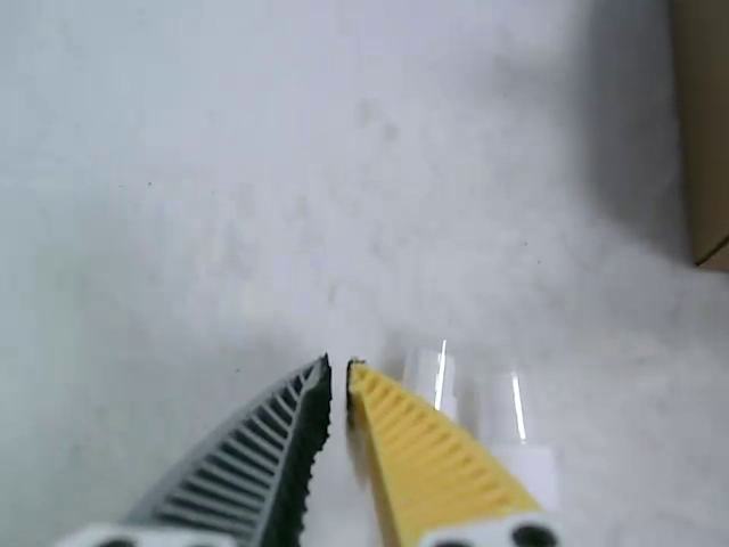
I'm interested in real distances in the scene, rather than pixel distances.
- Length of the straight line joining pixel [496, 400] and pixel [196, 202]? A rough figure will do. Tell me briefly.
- distance from pixel [496, 400] to pixel [196, 202] is roughly 0.14 m
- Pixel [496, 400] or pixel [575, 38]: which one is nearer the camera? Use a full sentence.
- Weighing pixel [496, 400] against pixel [575, 38] for camera distance, the nearer is pixel [496, 400].
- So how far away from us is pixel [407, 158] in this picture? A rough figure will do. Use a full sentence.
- The estimated depth of pixel [407, 158] from the camera is 0.21 m.
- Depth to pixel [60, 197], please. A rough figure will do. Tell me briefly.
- Pixel [60, 197] lies at roughly 0.21 m from the camera.
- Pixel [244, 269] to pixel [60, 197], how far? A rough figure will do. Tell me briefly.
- The Euclidean distance from pixel [244, 269] to pixel [60, 197] measures 0.09 m.
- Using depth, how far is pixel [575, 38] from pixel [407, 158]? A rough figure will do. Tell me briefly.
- The Euclidean distance from pixel [575, 38] to pixel [407, 158] measures 0.09 m.
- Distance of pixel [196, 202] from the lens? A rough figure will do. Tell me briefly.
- Looking through the camera, pixel [196, 202] is about 0.21 m away.
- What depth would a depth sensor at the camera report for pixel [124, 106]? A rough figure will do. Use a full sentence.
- The estimated depth of pixel [124, 106] from the camera is 0.23 m.
